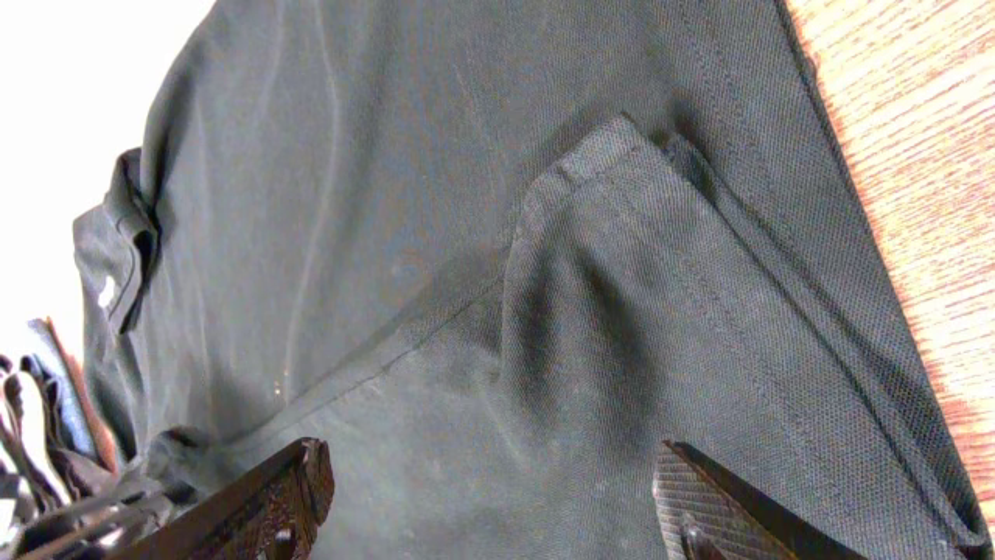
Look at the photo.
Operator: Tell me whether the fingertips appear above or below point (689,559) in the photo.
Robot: above
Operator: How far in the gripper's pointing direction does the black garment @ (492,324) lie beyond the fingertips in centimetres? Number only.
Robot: 9.7
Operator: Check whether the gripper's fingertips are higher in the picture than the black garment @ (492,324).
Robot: no
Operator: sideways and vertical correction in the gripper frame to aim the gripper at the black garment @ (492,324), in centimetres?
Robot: 0.1 left, then 2.5 down
